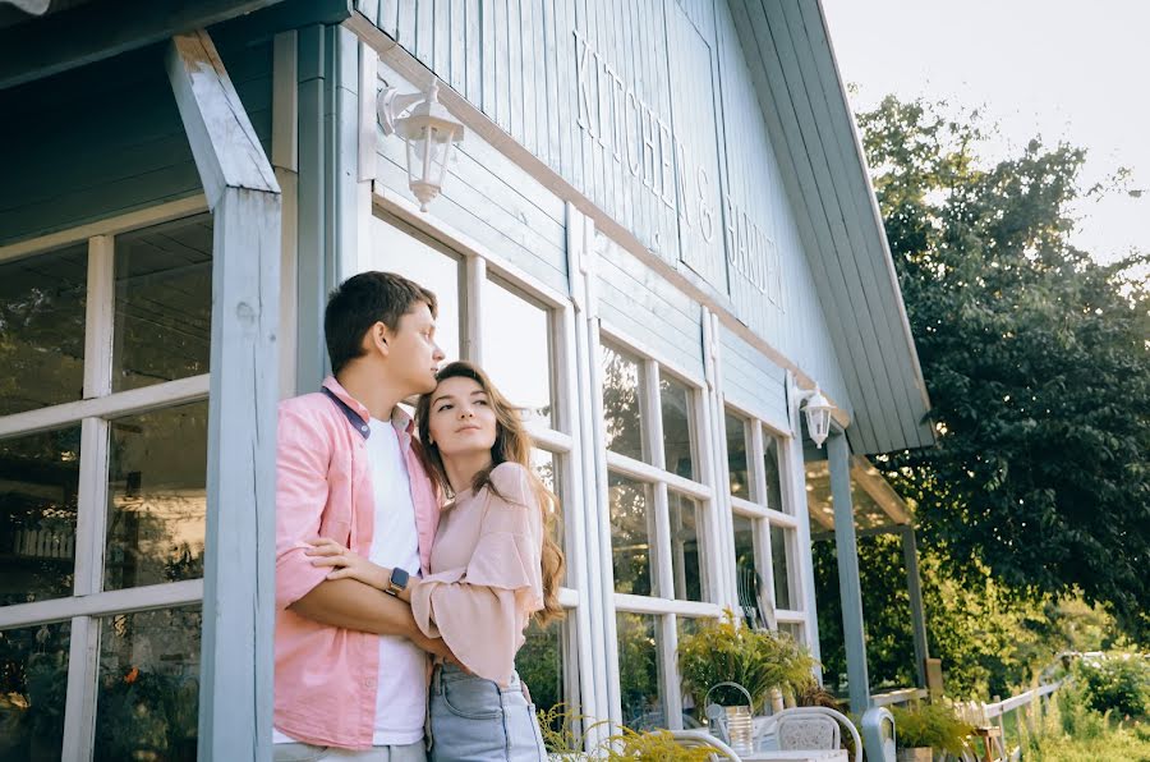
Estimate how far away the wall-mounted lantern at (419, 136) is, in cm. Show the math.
Edges: (384, 86), (437, 196)
Actual size ≈ 34.0 cm
Size in pixels = sqrt((437 - 384)^2 + (196 - 86)^2) = 122 px
Focal length ≈ 1190 px
Distance = focal length * actual size / size in pixels = 1190 * 34.0 / 122 = 331.6 cm
